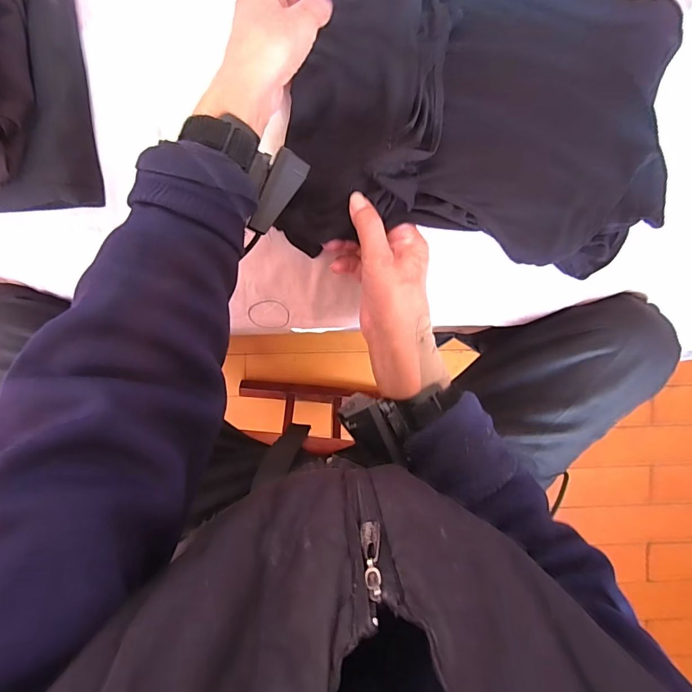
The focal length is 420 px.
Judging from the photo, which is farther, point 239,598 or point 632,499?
point 632,499

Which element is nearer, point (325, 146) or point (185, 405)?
point (185, 405)

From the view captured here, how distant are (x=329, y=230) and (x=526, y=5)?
26.9 centimetres

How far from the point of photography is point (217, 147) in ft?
0.88

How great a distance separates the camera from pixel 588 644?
19.6 centimetres

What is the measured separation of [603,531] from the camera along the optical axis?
105.0 centimetres

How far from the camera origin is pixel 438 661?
0.17 meters

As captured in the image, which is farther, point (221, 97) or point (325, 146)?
point (325, 146)

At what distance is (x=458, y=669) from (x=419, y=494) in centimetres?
10.2

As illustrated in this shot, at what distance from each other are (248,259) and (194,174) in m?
0.15

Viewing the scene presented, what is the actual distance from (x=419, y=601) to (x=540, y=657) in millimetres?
49

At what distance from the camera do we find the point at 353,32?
35.0 centimetres

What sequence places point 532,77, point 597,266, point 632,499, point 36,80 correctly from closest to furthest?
point 36,80
point 532,77
point 597,266
point 632,499

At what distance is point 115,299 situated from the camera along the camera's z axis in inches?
9.23

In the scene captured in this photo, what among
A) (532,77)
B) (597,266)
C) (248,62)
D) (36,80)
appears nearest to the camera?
(248,62)

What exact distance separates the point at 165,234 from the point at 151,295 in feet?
0.13

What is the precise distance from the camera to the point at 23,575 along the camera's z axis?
15.9 centimetres

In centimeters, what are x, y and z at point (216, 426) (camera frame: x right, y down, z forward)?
(-9.1, 5.4, 28.8)

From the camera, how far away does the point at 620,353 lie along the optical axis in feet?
1.41

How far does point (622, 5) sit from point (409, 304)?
14.11 inches

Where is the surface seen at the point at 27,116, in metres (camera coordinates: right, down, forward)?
(-0.269, -0.194, 0.325)

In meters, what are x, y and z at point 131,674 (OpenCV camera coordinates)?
(-0.076, 0.114, 0.150)

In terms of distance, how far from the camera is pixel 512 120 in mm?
384
